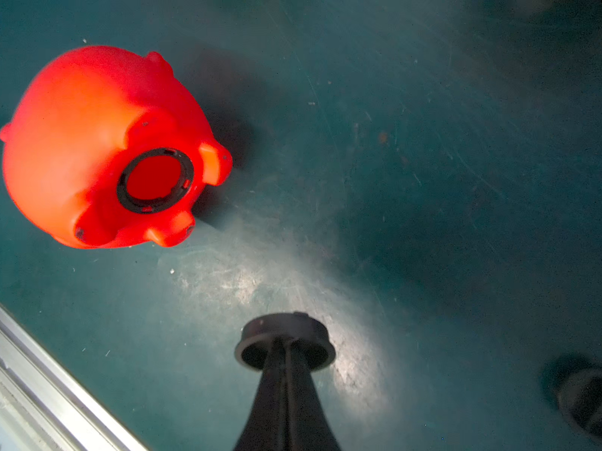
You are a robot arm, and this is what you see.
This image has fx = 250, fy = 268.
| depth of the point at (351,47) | 18 cm |
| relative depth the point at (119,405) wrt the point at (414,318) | 4 cm |
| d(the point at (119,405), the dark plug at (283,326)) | 22 cm |
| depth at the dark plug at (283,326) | 9 cm |
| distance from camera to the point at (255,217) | 19 cm |
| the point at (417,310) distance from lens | 17 cm |
